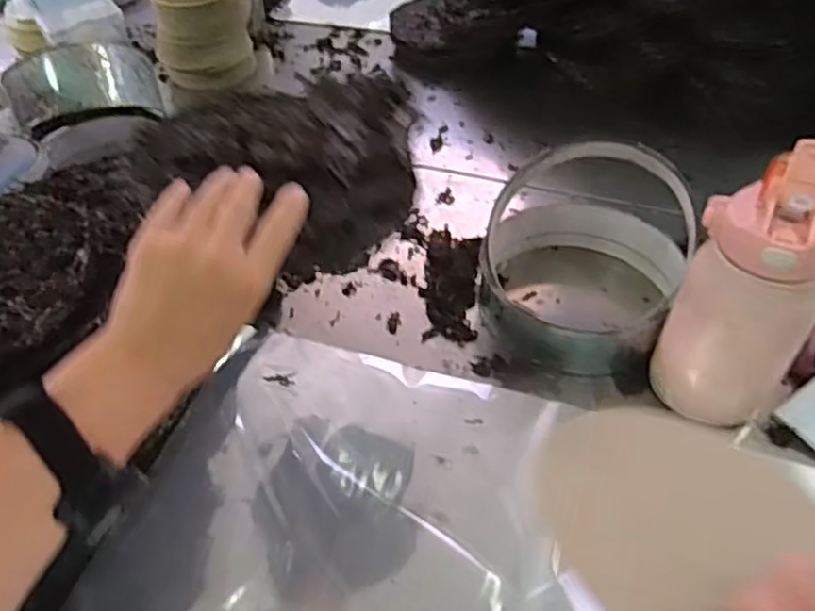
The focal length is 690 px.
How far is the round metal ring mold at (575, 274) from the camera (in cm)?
67.9
